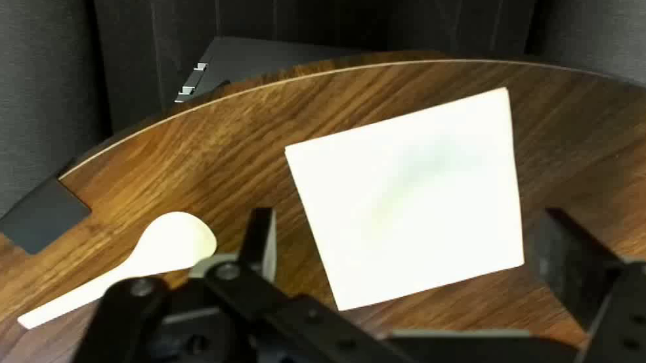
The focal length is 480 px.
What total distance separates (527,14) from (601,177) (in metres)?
1.106

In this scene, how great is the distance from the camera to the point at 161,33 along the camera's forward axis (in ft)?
3.988

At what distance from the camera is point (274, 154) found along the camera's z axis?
0.866 feet

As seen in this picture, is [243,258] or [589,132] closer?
[243,258]

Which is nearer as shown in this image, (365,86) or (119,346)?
(119,346)

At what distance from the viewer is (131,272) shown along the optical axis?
28.0 centimetres

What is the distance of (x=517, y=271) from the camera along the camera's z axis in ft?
1.033

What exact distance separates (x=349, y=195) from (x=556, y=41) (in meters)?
0.796

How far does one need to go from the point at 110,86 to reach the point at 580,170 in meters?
1.240

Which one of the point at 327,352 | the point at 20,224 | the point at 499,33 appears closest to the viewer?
the point at 327,352

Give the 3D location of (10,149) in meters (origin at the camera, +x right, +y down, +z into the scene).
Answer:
(-0.624, -0.064, 0.946)

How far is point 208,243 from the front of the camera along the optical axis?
276 millimetres

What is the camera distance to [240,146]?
26.0cm

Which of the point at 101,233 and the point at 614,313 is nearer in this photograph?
the point at 614,313

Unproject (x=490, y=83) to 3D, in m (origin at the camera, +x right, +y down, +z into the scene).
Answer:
(0.088, -0.051, 0.253)

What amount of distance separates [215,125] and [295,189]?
0.058m

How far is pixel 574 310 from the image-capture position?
0.449 ft

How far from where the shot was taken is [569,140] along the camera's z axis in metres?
0.270

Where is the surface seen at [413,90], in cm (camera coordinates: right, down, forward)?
(4.7, -4.8, 25.3)

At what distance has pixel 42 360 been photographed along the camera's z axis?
31.9 cm

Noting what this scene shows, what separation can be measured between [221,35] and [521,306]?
3.546 ft

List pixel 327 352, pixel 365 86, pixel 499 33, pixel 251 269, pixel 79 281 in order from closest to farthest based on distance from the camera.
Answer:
pixel 327 352, pixel 251 269, pixel 365 86, pixel 79 281, pixel 499 33

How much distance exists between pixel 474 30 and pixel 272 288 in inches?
50.42
